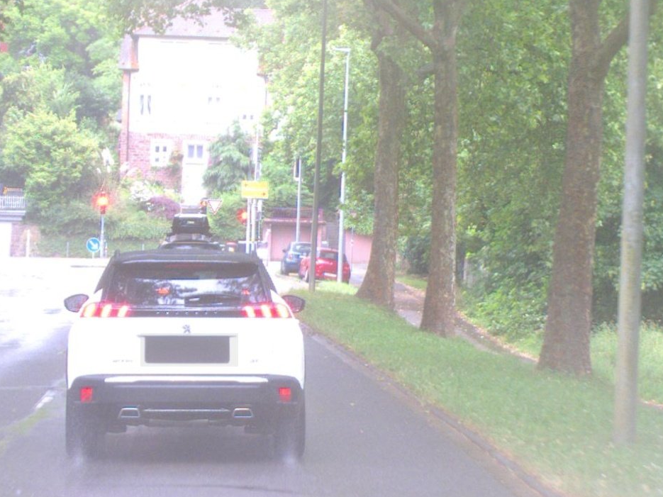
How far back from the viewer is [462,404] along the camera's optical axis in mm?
23231

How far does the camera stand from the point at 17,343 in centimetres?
1681

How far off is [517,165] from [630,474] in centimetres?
4985

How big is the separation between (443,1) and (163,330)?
36.3m

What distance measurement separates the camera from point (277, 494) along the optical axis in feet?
55.1

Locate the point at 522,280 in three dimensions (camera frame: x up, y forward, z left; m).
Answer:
(-1.00, 76.37, -6.01)

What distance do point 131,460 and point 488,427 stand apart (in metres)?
4.75

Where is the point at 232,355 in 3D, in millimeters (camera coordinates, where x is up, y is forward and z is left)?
(-740, 16839, 684)

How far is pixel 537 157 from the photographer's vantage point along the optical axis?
64.5 m

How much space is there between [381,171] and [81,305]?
44228 millimetres

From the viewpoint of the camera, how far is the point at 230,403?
16.9m

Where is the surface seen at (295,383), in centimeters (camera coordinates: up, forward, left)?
(-93, 1685, 25)

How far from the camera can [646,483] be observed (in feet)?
49.6

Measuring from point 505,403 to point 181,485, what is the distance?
6.18m

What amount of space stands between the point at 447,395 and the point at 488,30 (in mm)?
29730

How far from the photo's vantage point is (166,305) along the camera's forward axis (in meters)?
16.9

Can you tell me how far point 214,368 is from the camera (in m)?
16.8

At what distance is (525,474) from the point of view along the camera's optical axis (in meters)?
17.0
